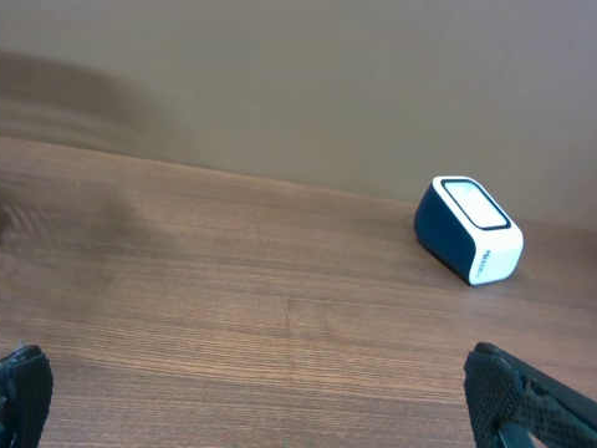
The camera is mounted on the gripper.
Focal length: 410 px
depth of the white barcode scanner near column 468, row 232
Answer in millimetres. Roughly 453 mm
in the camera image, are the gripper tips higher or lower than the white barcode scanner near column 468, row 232 Lower
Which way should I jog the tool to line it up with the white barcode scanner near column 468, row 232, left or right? Right
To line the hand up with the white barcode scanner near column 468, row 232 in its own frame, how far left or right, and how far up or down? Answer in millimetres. 233 mm to the right, 135 mm down
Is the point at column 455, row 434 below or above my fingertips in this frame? Below
